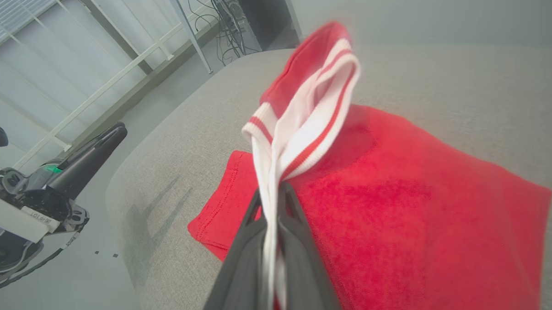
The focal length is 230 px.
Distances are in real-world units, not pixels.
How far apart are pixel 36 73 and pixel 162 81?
0.743m

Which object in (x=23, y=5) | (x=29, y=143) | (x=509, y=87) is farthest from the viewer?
(x=29, y=143)

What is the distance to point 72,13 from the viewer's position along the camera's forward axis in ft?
4.169

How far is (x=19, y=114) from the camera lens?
4.400 feet

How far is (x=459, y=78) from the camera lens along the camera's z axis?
23.2 centimetres

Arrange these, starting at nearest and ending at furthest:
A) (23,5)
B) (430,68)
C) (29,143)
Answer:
(430,68) → (23,5) → (29,143)

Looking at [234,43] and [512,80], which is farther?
[234,43]

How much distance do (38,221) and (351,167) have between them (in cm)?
26.9

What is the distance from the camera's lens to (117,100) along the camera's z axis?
1.577m

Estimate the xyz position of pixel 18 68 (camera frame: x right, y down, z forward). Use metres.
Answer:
(-1.570, -0.527, 1.250)

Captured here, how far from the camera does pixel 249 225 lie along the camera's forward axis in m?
0.078

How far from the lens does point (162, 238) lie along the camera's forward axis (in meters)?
0.274

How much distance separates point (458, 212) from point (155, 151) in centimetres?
44.4

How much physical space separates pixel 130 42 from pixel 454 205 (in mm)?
1859

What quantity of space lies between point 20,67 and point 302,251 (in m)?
2.048

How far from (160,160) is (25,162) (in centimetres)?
187.4

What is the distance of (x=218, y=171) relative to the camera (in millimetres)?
293

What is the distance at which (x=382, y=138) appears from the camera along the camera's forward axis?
0.640ft

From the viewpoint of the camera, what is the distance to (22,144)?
55.36 inches

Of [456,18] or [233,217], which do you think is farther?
[456,18]

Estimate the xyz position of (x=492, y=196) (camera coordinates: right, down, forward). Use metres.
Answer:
(0.136, 0.026, 0.140)

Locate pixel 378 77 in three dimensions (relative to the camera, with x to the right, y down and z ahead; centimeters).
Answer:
(13.0, -9.7, 28.5)

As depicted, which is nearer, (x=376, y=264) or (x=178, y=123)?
(x=376, y=264)
